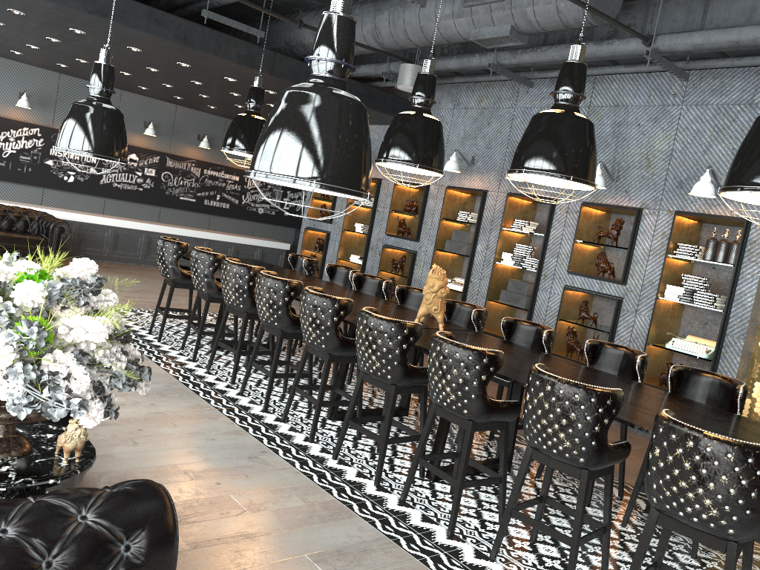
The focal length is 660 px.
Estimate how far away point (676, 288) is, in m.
6.791
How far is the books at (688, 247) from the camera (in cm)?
678.6
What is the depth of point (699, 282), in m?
6.700
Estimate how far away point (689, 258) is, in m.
6.774
